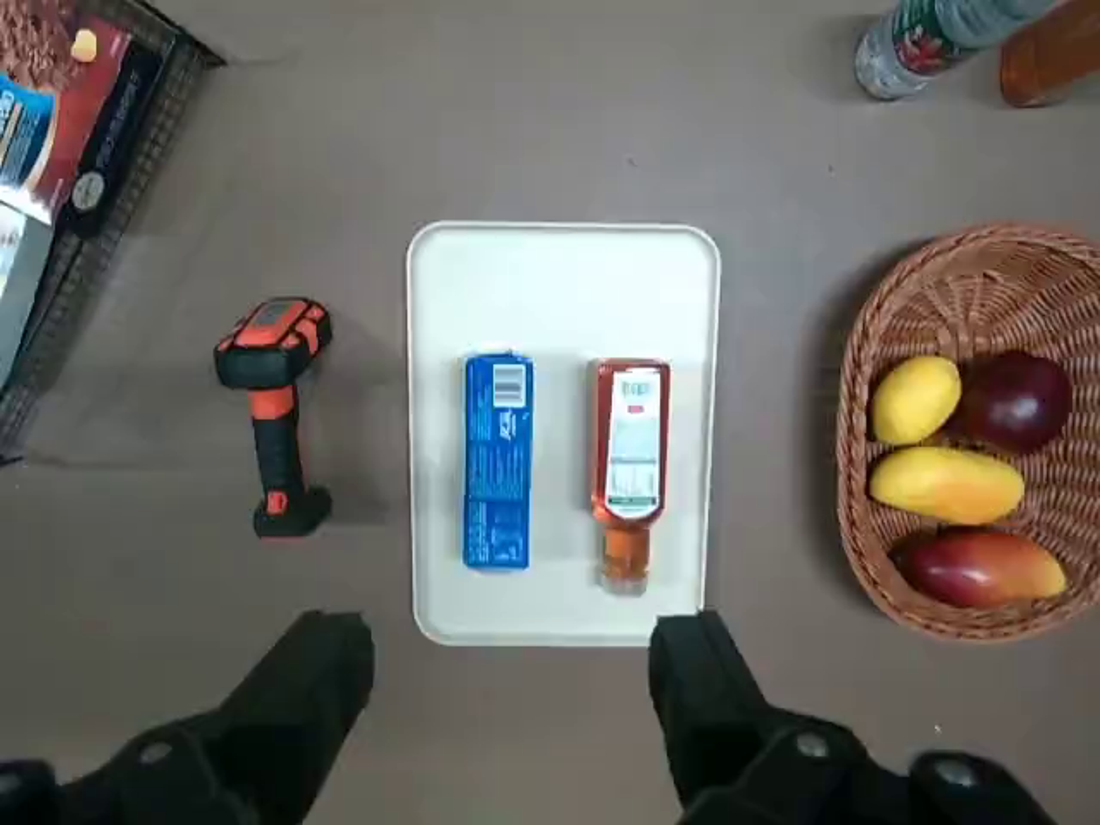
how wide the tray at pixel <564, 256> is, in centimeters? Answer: 26.8 cm
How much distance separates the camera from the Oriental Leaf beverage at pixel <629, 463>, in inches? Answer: 20.7 in
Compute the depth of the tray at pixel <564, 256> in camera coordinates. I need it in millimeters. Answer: 563 mm
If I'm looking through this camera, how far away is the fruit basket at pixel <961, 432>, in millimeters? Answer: 567 mm
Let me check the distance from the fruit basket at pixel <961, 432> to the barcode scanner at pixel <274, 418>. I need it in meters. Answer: 0.564 m
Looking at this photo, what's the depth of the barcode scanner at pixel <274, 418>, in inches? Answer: 19.6 in
